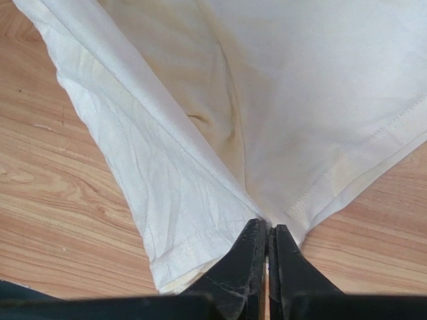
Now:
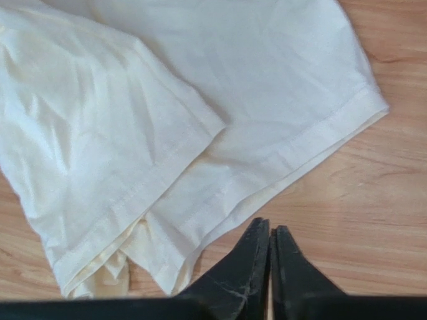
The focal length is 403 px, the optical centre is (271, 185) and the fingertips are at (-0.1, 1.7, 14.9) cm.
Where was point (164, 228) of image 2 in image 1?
[274, 212]
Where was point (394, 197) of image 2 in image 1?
out of view
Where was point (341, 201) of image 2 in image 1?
out of view
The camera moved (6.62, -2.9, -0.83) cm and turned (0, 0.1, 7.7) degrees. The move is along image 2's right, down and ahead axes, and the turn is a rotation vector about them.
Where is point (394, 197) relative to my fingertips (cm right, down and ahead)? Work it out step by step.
Same point in image 1: out of view, so can't triangulate
Depth by eye ≈ 24.8 cm
Right of the camera = (x - centre x) · depth / focal length = (394 - 271) · 24.8 / 403 = 7.6 cm
Down from the camera = (y - centre y) · depth / focal length = (197 - 185) · 24.8 / 403 = 0.7 cm
From the fingertips = (right, down, depth) - fingertips = (7.6, 0.7, 24.8) - (-0.1, 1.7, 14.9) = (7.7, -1.0, 9.9) cm
Between the fingers? no
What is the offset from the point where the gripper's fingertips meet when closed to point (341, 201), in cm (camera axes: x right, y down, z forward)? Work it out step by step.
Same point in image 1: out of view, so can't triangulate
Depth by eye ≈ 25.1 cm
Right of the camera = (x - centre x) · depth / focal length = (341 - 271) · 25.1 / 403 = 4.4 cm
Down from the camera = (y - centre y) · depth / focal length = (201 - 185) · 25.1 / 403 = 1.0 cm
From the fingertips = (right, down, depth) - fingertips = (4.4, 1.0, 25.1) - (-0.1, 1.7, 14.9) = (4.5, -0.7, 10.2) cm
Between the fingers? no
